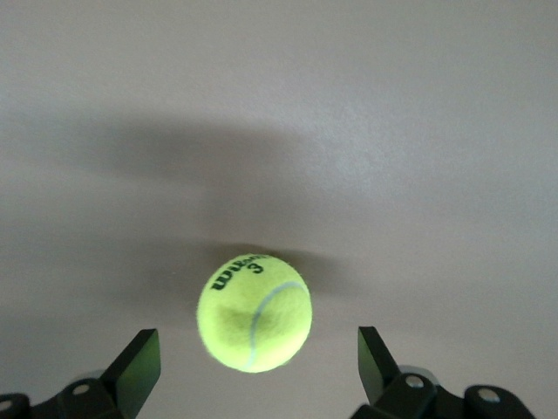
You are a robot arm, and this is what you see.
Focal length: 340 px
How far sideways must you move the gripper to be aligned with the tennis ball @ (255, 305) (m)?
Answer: Left 0.003 meters
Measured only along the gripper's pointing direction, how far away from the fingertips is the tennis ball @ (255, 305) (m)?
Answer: 0.012 meters
